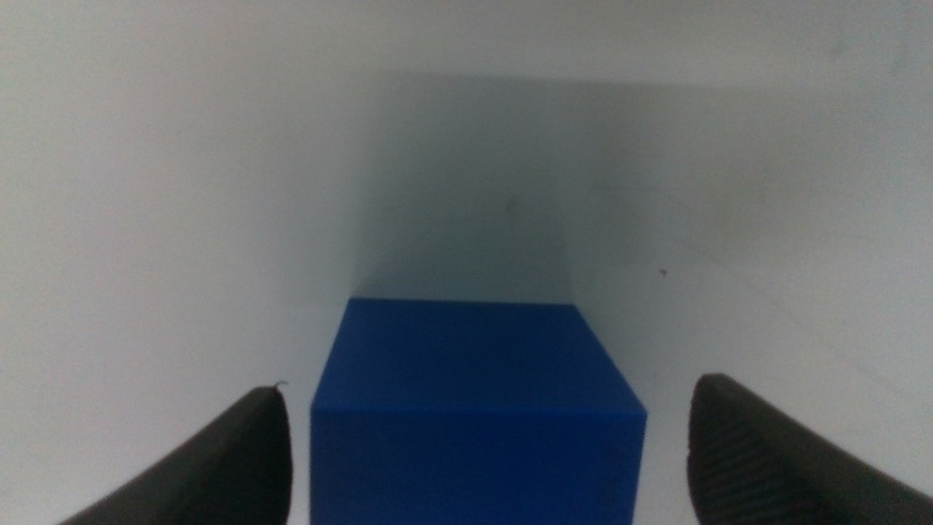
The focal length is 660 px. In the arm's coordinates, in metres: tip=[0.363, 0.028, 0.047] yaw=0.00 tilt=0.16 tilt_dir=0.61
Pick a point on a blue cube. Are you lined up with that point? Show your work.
Blue cube: pixel (474, 416)
Where the gripper would land: (488, 434)
Offset right in the picture: about -0.003 m
Offset up in the picture: about 0.010 m
Picture right, in the arm's axes = (cos(yaw), sin(yaw)) = (cos(0.00), sin(0.00)) = (1.000, 0.000)
Picture up, in the arm's axes = (-sin(yaw), cos(yaw)) = (0.000, 1.000)
Move = offset right * picture right + offset up * picture up = -0.003 * (1.000, 0.000) + 0.010 * (0.000, 1.000) = (-0.003, 0.010) m
Goal = tip + move = (0.363, 0.028) + (-0.003, 0.010) = (0.360, 0.038) m
Distance to move = sqrt((-0.003)^2 + 0.010^2) = 0.010 m
Lined up (within 0.02 m)? 0.010 < 0.02, so yes
